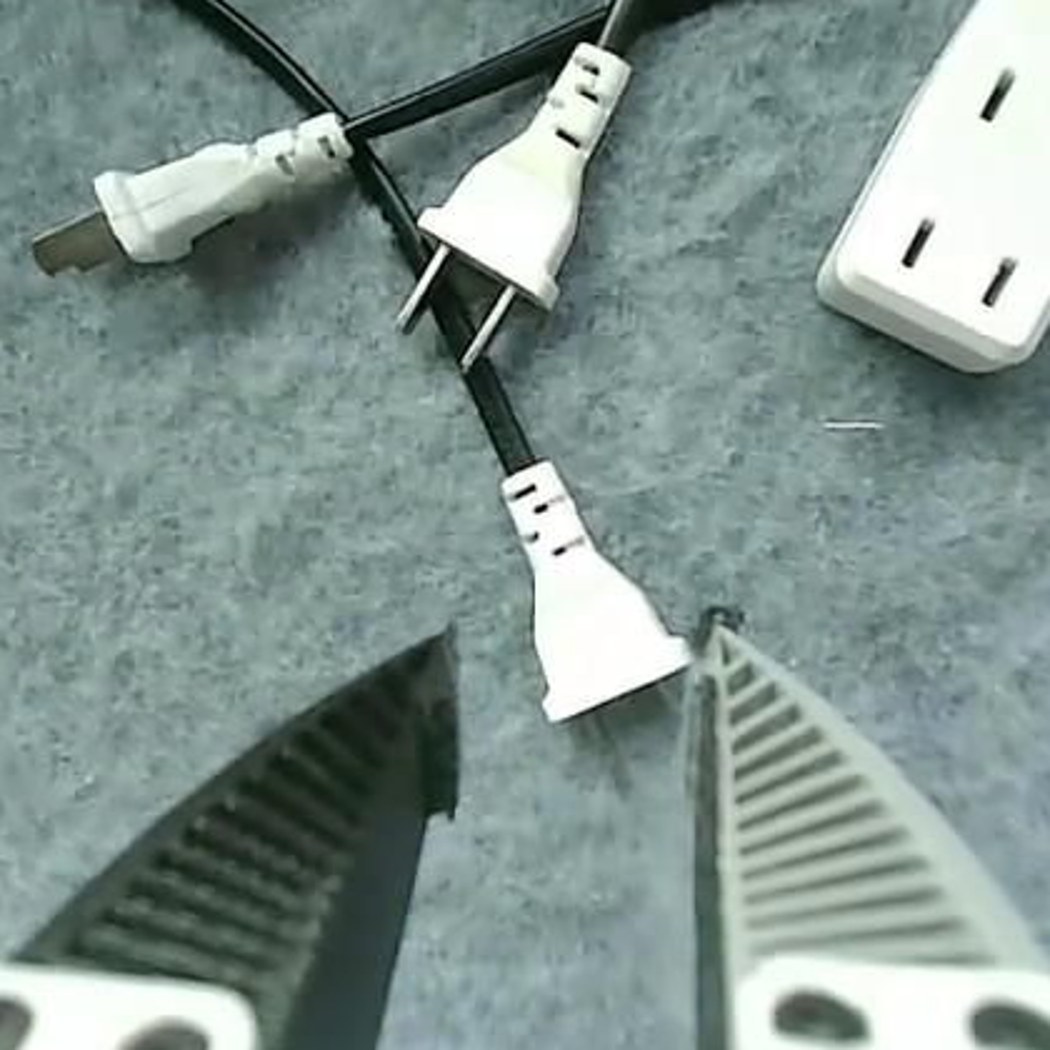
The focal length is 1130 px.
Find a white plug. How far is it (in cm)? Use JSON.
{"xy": [588, 616], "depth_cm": 17.4}
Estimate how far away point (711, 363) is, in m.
0.179
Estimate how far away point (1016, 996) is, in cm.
7.6
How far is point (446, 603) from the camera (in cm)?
18.8
